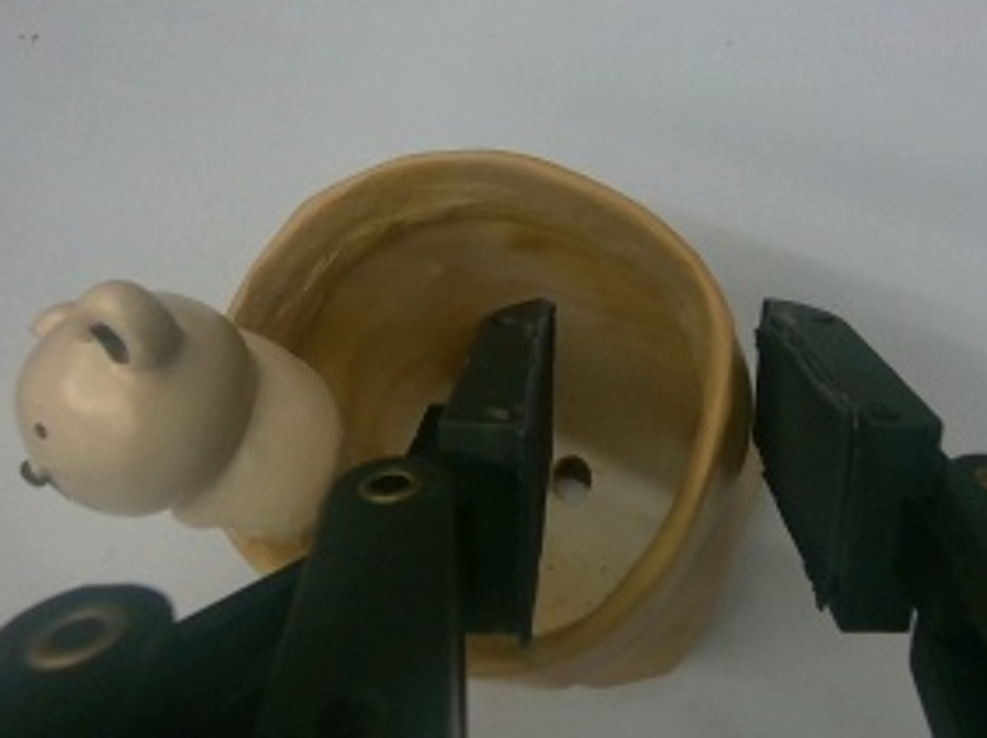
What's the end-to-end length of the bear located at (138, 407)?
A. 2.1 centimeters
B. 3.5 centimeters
B
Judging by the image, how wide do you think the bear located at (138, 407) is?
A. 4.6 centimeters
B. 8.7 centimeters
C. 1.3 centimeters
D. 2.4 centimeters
D
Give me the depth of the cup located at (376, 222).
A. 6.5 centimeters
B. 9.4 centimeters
B
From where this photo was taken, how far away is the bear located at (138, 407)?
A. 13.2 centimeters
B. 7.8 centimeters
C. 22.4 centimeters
B
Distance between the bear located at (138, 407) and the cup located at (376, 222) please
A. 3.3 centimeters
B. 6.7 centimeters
A
